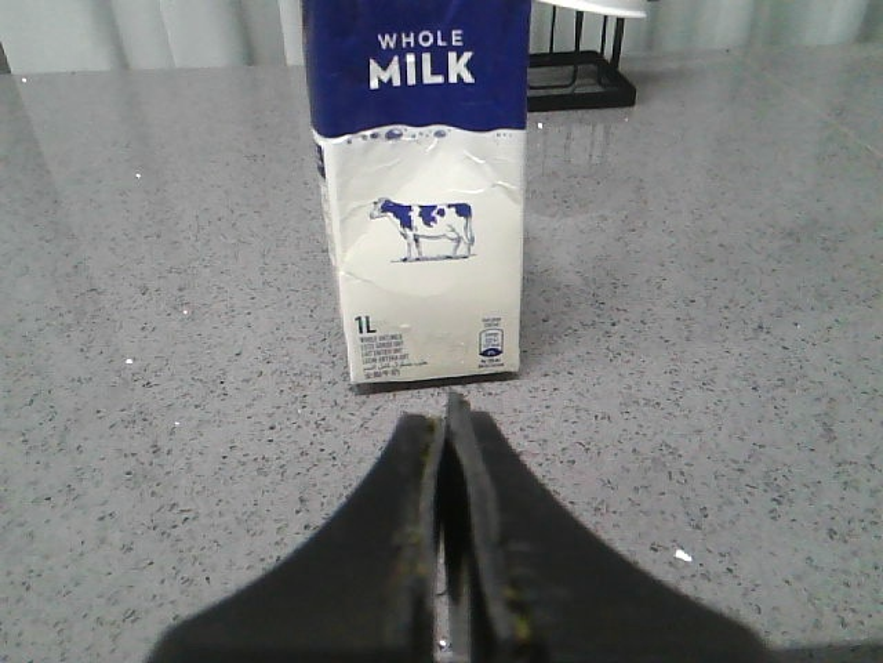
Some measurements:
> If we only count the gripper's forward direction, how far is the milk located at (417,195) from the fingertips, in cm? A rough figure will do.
Approximately 15 centimeters.
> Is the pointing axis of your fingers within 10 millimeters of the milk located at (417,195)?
No.
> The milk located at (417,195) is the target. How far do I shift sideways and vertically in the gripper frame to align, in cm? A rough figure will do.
1 centimeter to the left; 2 centimeters up.
